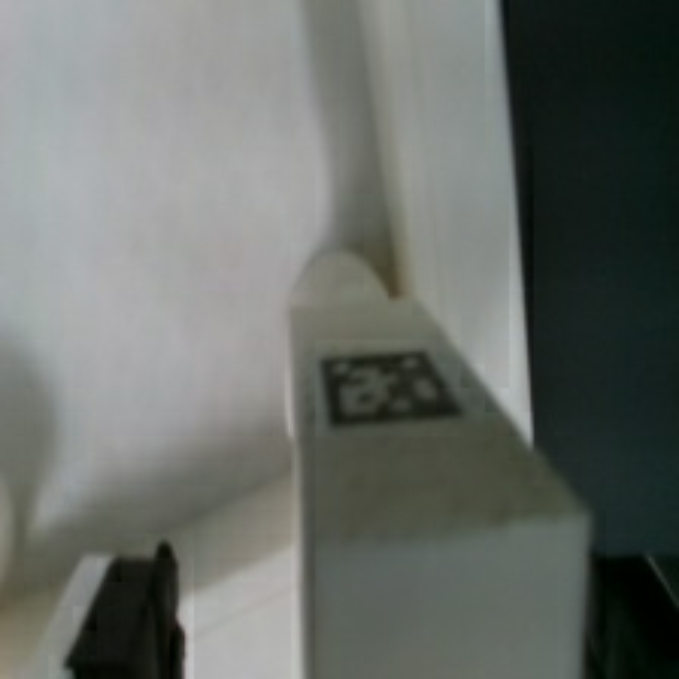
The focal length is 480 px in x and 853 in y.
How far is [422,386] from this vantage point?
8.0 cm

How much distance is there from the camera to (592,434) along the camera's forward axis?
165 mm

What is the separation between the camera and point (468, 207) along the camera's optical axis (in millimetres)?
114

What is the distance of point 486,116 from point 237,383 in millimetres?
79

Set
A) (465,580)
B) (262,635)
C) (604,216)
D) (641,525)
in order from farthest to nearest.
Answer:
(641,525) > (604,216) > (262,635) > (465,580)

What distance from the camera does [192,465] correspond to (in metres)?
0.142

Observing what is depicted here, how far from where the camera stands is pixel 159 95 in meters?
0.124

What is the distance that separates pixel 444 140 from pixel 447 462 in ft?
0.200

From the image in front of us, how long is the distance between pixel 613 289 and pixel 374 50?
9.3cm

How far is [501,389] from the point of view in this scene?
12.4cm

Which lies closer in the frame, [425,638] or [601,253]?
[425,638]

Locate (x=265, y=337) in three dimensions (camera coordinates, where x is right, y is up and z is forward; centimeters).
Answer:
(-2.3, -0.1, 13.9)

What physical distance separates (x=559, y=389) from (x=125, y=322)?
5.32 inches

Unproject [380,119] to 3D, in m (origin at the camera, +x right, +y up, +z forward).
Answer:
(0.010, 0.033, 0.130)

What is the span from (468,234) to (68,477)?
0.383 ft

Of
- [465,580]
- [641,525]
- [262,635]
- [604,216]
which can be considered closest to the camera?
[465,580]

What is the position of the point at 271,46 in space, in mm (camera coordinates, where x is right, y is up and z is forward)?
(-19, 43, 126)

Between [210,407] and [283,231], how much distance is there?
0.118 feet

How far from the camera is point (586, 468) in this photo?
0.548 feet

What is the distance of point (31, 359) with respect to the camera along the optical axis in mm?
130

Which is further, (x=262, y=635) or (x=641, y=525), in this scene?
(x=641, y=525)

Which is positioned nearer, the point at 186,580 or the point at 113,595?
the point at 113,595

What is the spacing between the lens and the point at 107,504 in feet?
0.460
